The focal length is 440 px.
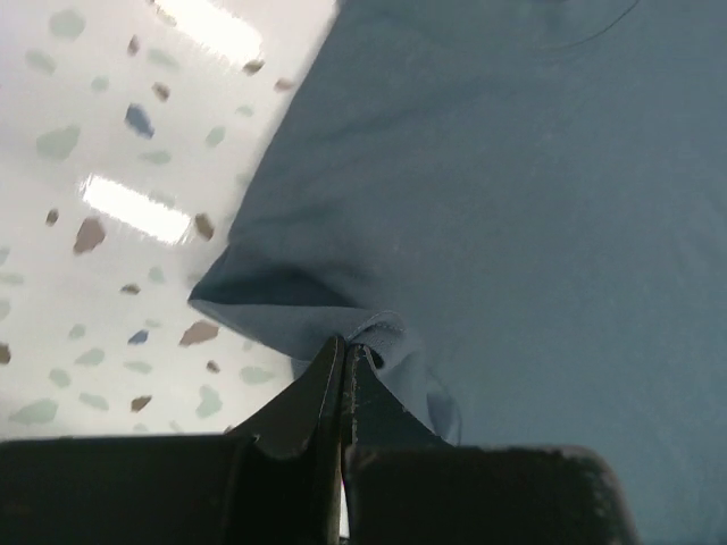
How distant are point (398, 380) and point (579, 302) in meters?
0.14

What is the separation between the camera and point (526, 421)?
318 millimetres

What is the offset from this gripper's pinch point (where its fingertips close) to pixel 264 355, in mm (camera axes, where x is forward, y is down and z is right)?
(111, 22, -54)

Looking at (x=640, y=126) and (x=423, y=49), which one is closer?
(x=423, y=49)

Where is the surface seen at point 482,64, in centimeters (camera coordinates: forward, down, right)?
(23.8, -11.5, 6.0)

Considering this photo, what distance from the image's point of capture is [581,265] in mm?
289

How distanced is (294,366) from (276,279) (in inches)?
2.10

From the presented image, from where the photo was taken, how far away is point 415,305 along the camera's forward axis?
271 millimetres

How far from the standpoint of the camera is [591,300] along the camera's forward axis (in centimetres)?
30.0

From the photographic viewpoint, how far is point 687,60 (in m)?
0.26

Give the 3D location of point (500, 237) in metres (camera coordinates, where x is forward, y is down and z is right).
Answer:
(0.271, -0.023, 0.079)

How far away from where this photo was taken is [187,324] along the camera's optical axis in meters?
0.24

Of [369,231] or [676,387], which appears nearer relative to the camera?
[369,231]

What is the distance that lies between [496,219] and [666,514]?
1.076 feet

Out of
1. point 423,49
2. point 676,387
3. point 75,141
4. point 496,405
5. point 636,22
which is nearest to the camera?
point 75,141

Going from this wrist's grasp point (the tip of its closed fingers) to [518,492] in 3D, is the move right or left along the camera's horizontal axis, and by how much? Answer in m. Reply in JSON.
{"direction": "right", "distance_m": 0.019}

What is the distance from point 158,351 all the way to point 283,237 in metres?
0.10

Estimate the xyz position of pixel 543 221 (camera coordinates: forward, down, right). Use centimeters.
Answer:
(27.4, -3.4, 10.7)

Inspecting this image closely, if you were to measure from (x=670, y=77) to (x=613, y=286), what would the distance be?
133mm

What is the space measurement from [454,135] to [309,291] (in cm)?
11.9

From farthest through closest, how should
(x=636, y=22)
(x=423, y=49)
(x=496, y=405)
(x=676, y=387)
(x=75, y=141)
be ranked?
(x=676, y=387) → (x=496, y=405) → (x=636, y=22) → (x=423, y=49) → (x=75, y=141)

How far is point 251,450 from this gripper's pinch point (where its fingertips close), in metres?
0.11

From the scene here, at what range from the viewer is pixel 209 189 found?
226mm

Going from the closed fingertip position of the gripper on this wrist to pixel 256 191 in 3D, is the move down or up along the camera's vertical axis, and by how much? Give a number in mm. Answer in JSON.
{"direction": "up", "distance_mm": 69}

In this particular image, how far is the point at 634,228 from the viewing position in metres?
0.29

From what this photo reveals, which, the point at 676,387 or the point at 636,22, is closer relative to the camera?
the point at 636,22

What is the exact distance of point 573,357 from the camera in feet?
1.02
